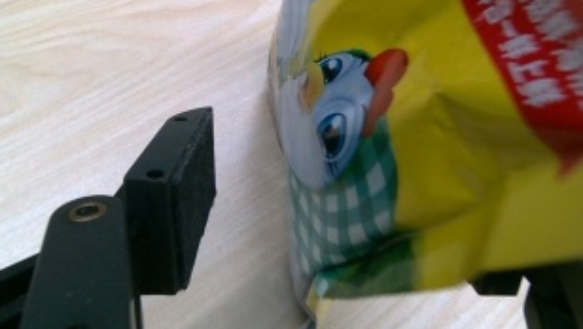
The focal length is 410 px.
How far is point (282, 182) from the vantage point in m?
0.17

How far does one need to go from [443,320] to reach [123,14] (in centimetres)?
19.4

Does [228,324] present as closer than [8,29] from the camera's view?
Yes

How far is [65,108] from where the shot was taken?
0.538ft

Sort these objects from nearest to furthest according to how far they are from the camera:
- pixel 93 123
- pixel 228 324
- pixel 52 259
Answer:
1. pixel 52 259
2. pixel 228 324
3. pixel 93 123

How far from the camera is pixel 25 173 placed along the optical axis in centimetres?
14.9

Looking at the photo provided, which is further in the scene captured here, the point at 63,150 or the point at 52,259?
the point at 63,150

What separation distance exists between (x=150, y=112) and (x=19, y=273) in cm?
11.1

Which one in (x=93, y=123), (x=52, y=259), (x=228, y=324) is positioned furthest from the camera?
(x=93, y=123)

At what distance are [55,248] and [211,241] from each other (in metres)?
0.09

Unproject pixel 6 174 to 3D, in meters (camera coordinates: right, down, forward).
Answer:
(-0.103, 0.004, 0.147)

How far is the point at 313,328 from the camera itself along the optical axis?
14.5 centimetres

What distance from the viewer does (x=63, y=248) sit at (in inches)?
2.55

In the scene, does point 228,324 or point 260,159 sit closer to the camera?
point 228,324

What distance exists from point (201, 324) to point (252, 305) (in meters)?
0.02

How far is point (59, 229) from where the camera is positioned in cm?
6.9

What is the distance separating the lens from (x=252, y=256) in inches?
6.01

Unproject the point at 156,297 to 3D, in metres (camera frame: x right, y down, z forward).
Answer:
(-0.045, 0.044, 0.139)

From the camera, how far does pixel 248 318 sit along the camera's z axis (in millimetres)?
142

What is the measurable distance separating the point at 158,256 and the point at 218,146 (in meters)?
0.10

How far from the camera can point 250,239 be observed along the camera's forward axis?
156mm

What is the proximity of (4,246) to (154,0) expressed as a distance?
0.430 feet

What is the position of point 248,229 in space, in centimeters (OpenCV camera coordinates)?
(-1.6, 2.5, 15.7)
